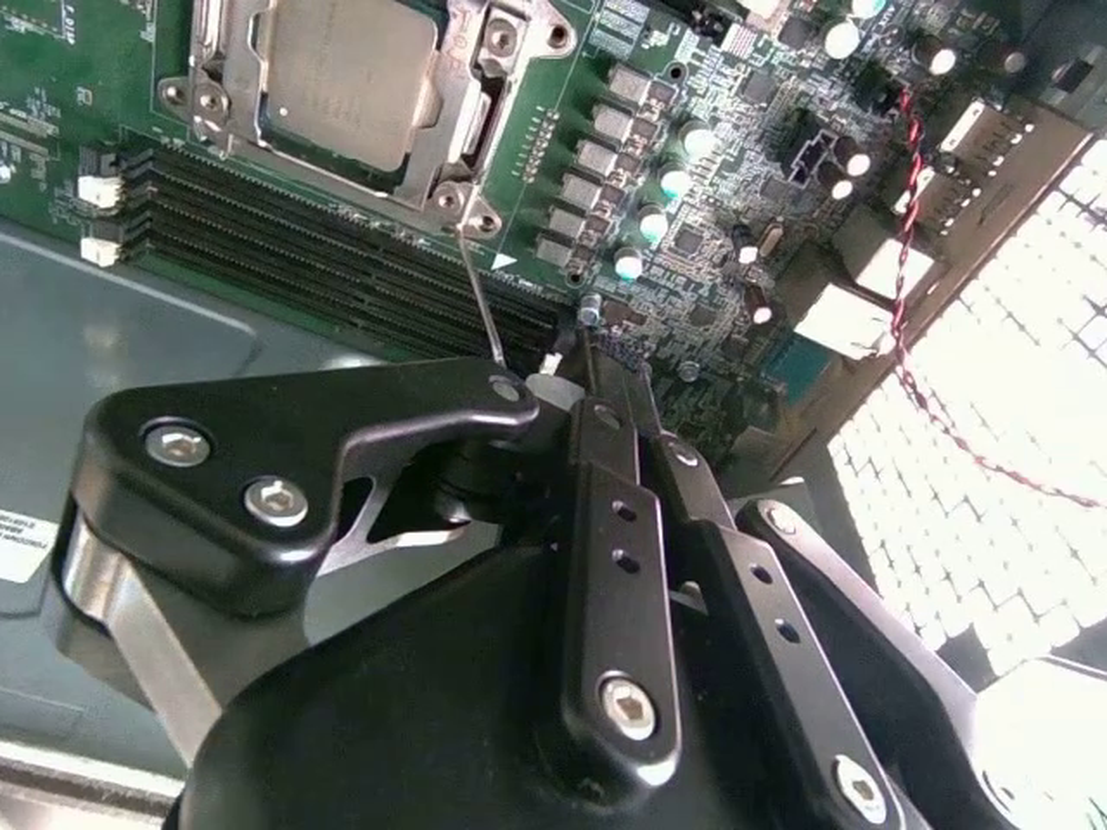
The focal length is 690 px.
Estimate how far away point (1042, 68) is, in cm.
16.3
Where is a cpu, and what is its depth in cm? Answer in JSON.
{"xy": [355, 78], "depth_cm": 17.8}
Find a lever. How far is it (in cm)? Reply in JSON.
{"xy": [488, 322], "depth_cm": 21.9}
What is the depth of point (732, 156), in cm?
19.2
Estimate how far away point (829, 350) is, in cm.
21.5
